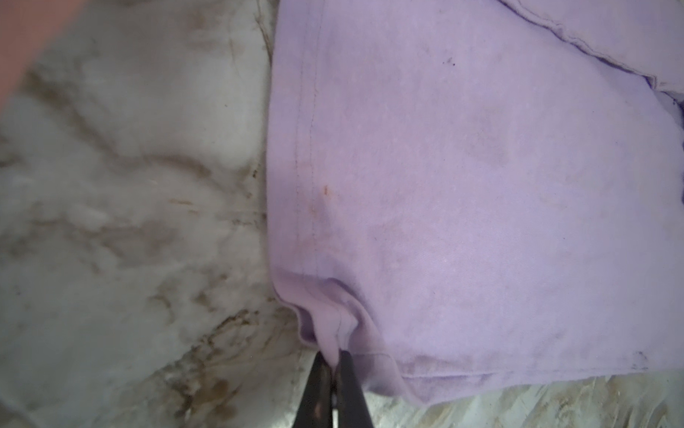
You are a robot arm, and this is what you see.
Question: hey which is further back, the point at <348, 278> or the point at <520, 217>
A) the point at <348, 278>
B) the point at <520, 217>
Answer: B

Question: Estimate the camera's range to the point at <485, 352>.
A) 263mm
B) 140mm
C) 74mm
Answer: B

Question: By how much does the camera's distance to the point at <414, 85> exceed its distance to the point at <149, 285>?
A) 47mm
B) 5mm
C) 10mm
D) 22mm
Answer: A

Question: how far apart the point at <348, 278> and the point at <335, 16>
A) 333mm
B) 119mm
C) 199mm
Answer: B

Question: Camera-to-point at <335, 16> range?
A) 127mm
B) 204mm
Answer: A

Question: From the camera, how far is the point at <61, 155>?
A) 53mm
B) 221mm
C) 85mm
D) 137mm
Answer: C

